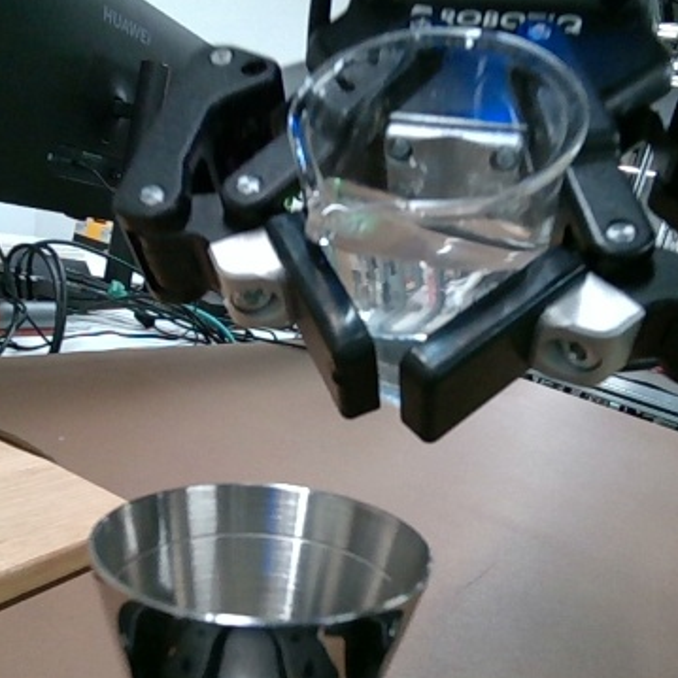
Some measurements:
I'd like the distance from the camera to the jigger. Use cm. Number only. 11.8
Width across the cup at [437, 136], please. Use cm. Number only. 6.8
